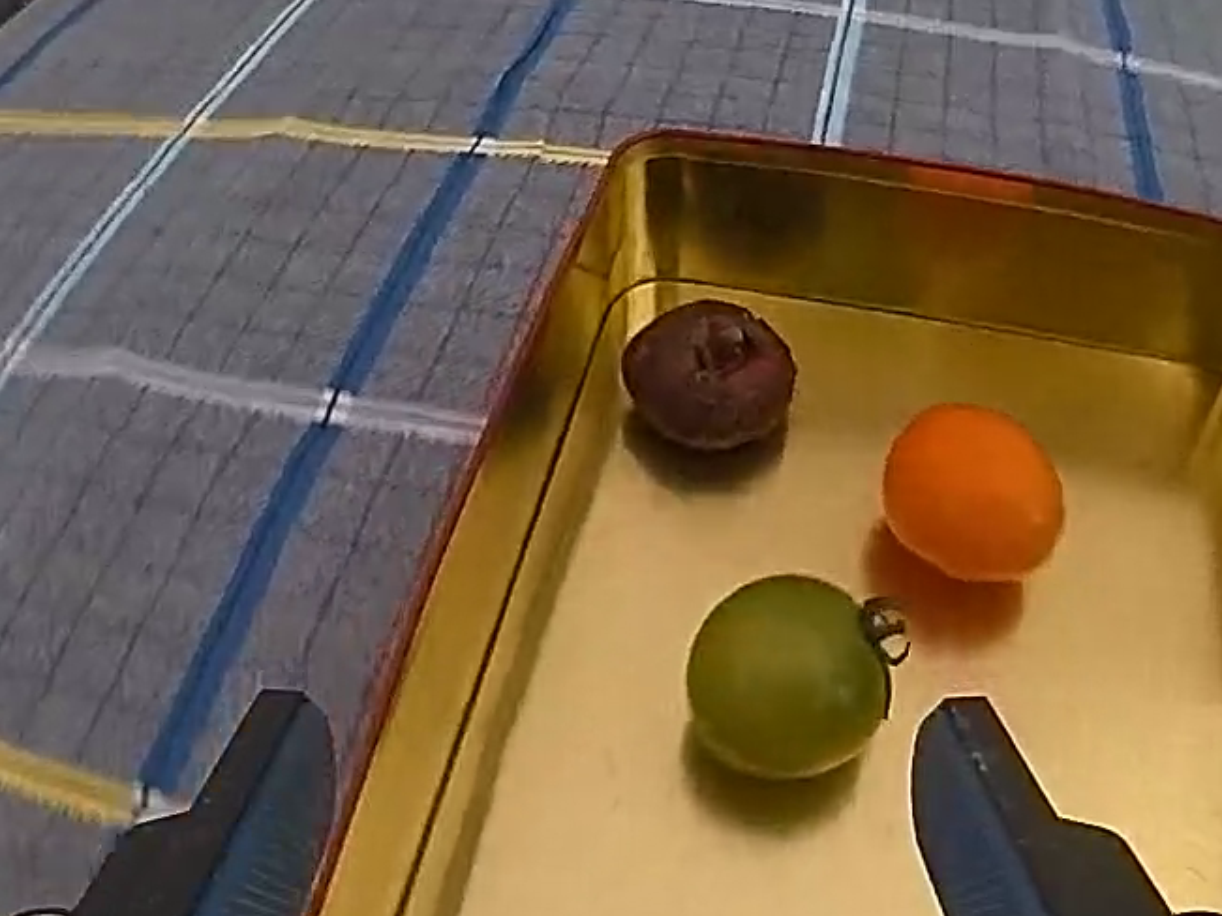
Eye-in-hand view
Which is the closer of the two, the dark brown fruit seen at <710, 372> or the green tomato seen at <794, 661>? green tomato
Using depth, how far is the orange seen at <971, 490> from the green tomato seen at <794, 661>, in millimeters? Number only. 55
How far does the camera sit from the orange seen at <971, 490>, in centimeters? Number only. 21.8
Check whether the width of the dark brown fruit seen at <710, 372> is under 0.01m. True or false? False.
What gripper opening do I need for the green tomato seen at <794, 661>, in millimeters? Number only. 36
